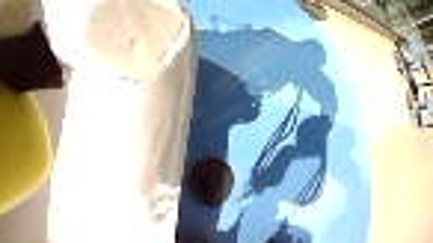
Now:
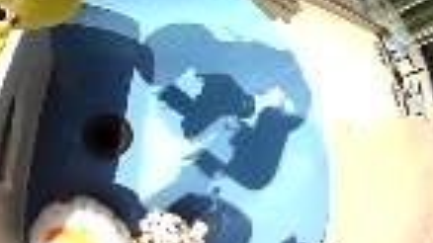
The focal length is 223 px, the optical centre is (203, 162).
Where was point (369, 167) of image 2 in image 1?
[381, 177]
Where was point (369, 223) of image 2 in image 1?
[377, 232]
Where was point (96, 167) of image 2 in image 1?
[194, 214]
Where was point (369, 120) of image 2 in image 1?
[384, 130]
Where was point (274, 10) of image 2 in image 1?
[302, 16]
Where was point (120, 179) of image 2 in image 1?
[220, 224]
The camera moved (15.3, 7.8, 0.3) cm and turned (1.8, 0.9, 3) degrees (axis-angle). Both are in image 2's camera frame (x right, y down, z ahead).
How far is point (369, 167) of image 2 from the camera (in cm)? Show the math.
Match in image 1: (381, 177)
Lens distortion: too large to triangulate
Depth by eye ≈ 218.8 cm
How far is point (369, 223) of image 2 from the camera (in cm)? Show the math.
Match in image 1: (377, 232)
Lens distortion: too large to triangulate
Depth by eye ≈ 207.0 cm
